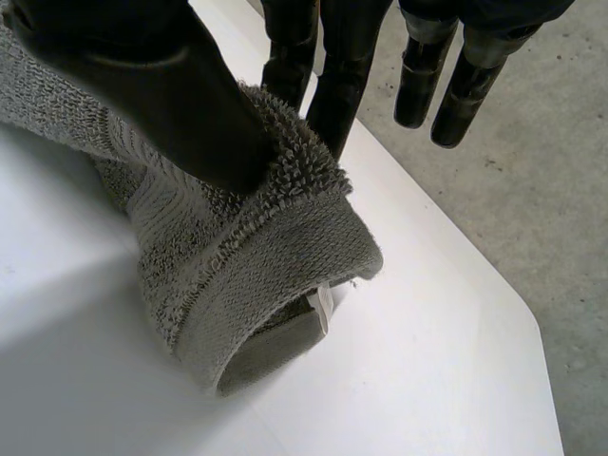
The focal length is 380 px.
**Note to self: check how much farther pixel (361, 353) is from the camera than pixel (72, 322). Use a full sentence.**
Pixel (361, 353) sits deeper in the scene than pixel (72, 322), by 0.096 meters.

**Note to self: check how much farther pixel (572, 436) is from the camera than pixel (238, 36). Use a full sentence.**
Pixel (572, 436) sits deeper in the scene than pixel (238, 36), by 0.114 meters.

**Seen from the camera, which is farther off, pixel (535, 288) or pixel (252, 50)? Use a full sentence.**
Given pixel (535, 288) and pixel (252, 50), the farther one from the lens is pixel (535, 288).

**Determine whether pixel (512, 194) is positioned at a distance of less than 1 meter from the camera. Yes or no?**
yes

**Estimate how far pixel (72, 322) lies from pixel (512, 194) in the physical scene. Use a full sentence.**
Taking depth into account, pixel (512, 194) and pixel (72, 322) are 0.617 meters apart.

